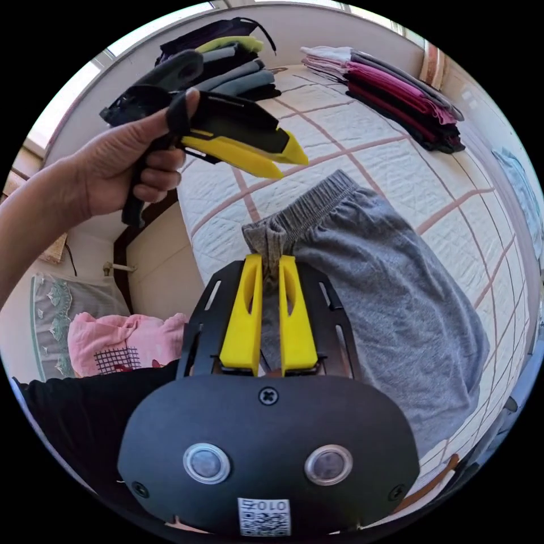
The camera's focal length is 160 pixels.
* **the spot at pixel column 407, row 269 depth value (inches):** 5
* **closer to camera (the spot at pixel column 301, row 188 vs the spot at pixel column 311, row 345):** spot at pixel column 311, row 345
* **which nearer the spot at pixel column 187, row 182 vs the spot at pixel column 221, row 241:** spot at pixel column 221, row 241
